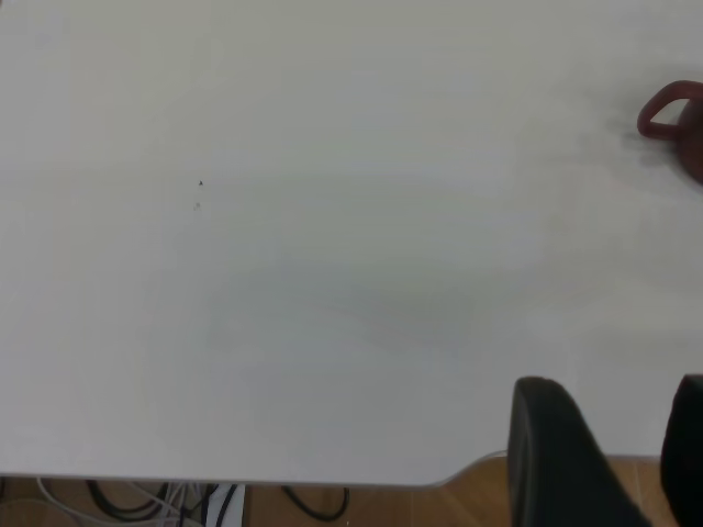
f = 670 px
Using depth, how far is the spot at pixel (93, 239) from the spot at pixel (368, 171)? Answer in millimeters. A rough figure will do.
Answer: about 233 mm
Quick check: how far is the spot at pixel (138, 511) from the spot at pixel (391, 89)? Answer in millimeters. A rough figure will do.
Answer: about 1047 mm
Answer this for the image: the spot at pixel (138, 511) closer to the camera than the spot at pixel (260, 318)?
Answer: nope
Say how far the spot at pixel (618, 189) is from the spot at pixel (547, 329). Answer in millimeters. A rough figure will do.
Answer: about 146 mm
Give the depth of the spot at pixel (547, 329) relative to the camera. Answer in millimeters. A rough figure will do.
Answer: about 509 mm
